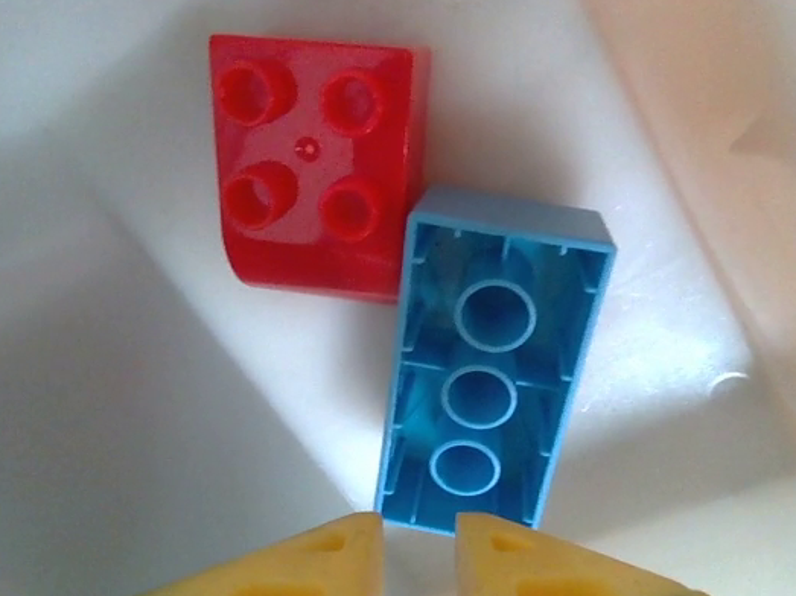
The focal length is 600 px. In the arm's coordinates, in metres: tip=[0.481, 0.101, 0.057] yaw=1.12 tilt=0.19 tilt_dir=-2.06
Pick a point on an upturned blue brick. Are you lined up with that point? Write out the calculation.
Upturned blue brick: pixel (492, 362)
Spot straight below the gripper: (441, 453)
Offset right in the picture ≈ 0.009 m
Offset up in the picture ≈ 0.021 m
Picture right, in the arm's axes = (cos(yaw), sin(yaw)) = (cos(1.12), sin(1.12)) = (0.436, 0.900)
Picture up, in the arm's axes = (-sin(yaw), cos(yaw)) = (-0.900, 0.436)
Move = offset right · picture right + offset up · picture up = 0.009 · (0.436, 0.900) + 0.021 · (-0.900, 0.436) = (-0.015, 0.017) m
Target = tip + move = (0.481, 0.101) + (-0.015, 0.017) = (0.466, 0.118) m
Length of the move = √((-0.015)² + 0.017²) = 0.023 m
Lined up (within 0.02 m)? 0.023 ≥ 0.02, so no
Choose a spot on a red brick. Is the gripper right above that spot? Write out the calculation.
Red brick: pixel (315, 157)
Spot straight below the gripper: (441, 453)
Offset right in the picture ≈ -0.021 m
Offset up in the picture ≈ 0.054 m
Picture right, in the arm's axes = (cos(yaw), sin(yaw)) = (cos(1.12), sin(1.12)) = (0.436, 0.900)
Picture up, in the arm's axes = (-sin(yaw), cos(yaw)) = (-0.900, 0.436)
Move = offset right · picture right + offset up · picture up = -0.021 · (0.436, 0.900) + 0.054 · (-0.900, 0.436) = (-0.058, 0.005) m
Target = tip + move = (0.481, 0.101) + (-0.058, 0.005) = (0.423, 0.106) m
Length of the move = √((-0.058)² + 0.005²) = 0.058 m
Lined up (within 0.02 m)? 0.058 ≥ 0.02, so no
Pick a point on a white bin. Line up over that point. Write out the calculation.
White bin: pixel (81, 400)
Spot straight below the gripper: (441, 453)
Offset right in the picture ≈ -0.081 m
Offset up in the picture ≈ -0.002 m
Picture right, in the arm's axes = (cos(yaw), sin(yaw)) = (cos(1.12), sin(1.12)) = (0.436, 0.900)
Picture up, in the arm's axes = (-sin(yaw), cos(yaw)) = (-0.900, 0.436)
Move = offset right · picture right + offset up · picture up = -0.081 · (0.436, 0.900) + (-0.002) · (-0.900, 0.436) = (-0.034, -0.074) m
Target = tip + move = (0.481, 0.101) + (-0.034, -0.074) = (0.447, 0.027) m
Length of the move = √((-0.034)² + (-0.074)²) = 0.081 m
Lined up before moving (within 0.02 m)? 0.081 ≥ 0.02, so no
